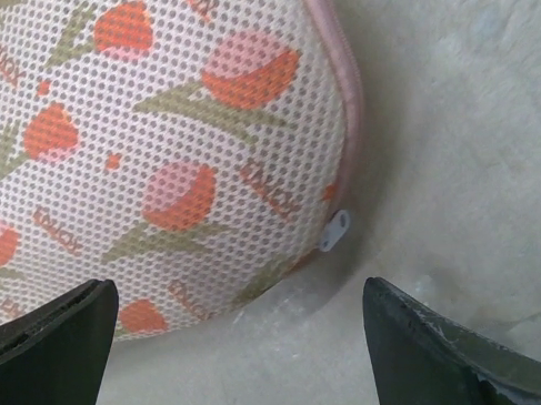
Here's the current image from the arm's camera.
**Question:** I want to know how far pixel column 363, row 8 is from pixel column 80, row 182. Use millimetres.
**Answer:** Approximately 117 mm.

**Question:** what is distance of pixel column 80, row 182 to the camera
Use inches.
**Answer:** 6.4 in from the camera.

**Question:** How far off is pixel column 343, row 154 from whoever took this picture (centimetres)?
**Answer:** The depth is 14.7 cm.

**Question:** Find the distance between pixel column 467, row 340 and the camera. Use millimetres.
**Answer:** Roughly 94 mm from the viewpoint.

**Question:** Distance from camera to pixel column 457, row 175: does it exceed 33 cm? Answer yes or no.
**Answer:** no

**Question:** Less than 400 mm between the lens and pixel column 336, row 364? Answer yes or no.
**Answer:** yes

